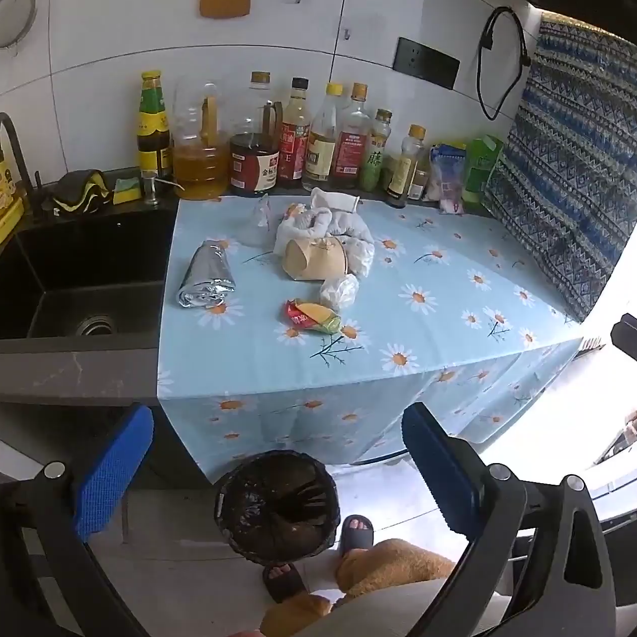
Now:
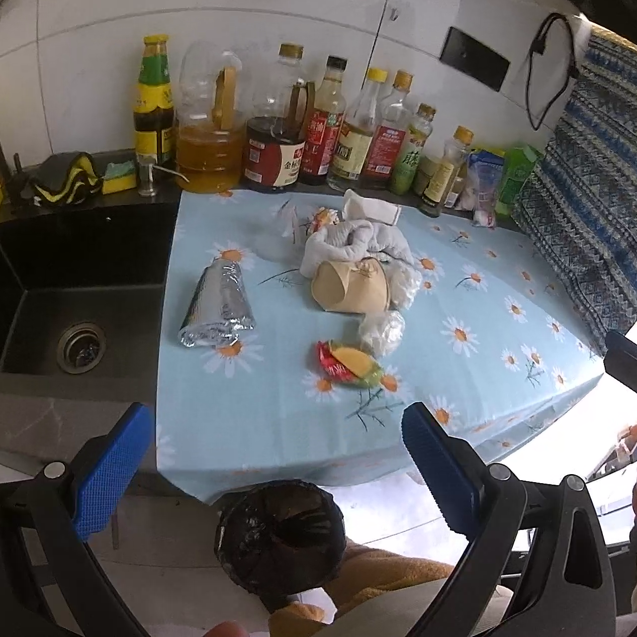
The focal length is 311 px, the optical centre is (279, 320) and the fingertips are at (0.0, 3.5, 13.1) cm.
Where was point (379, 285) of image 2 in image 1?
[337, 256]
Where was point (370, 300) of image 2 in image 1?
[328, 268]
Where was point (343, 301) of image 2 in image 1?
[306, 269]
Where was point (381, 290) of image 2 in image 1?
[338, 260]
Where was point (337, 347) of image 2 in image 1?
[301, 302]
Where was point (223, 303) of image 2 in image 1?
[211, 270]
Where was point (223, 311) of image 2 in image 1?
[210, 275]
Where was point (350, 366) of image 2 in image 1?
[311, 315]
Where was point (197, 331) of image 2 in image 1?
[191, 291]
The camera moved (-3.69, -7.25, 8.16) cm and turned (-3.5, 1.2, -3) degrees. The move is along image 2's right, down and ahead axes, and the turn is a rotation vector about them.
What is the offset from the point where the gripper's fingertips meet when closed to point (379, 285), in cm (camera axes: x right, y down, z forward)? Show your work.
Same point in image 1: (337, 256)
Lens distortion: small
Corrected for the turn = (337, 256) rotated by (3.5, -1.2, 3) degrees = (335, 239)
Disparity in y = 239 − 285 = -46 px
Pixels from centre = 239 − 320 = -81 px
Depth = (focal length × move down − pixels from centre × move ahead) / disparity = (311 × (-7.25) − (-81) × 8.16) / (-46) = (-2254.75 − (-660.96)) / (-46) = -1593.79 / (-46) = 34.6 cm
Right of the camera ≈ 11.6 cm
Down from the camera ≈ -4.0 cm
From the fingertips = (right, down, depth) − fingertips = (11.6, -4.0, 34.6) − (0.0, 3.5, 13.1) = (11.6, -7.5, 21.5) cm
Would closing now pinch that exact spot? no
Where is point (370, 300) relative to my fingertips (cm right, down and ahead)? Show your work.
Same point in image 1: (328, 268)
Lens distortion: small
Corrected for the turn = (328, 268) rotated by (3.5, -1.2, 3) degrees = (325, 251)
Disparity in y = 251 − 300 = -49 px
Pixels from centre = 251 − 320 = -69 px
Depth = (focal length × move down − pixels from centre × move ahead) / disparity = (311 × (-7.25) − (-69) × 8.16) / (-49) = (-2254.75 − (-563.04)) / (-49) = -1691.71 / (-49) = 34.5 cm
Right of the camera ≈ 10.4 cm
Down from the camera ≈ -2.2 cm
From the fingertips = (right, down, depth) − fingertips = (10.4, -2.2, 34.5) − (0.0, 3.5, 13.1) = (10.4, -5.7, 21.4) cm
Would closing now pinch that exact spot? no
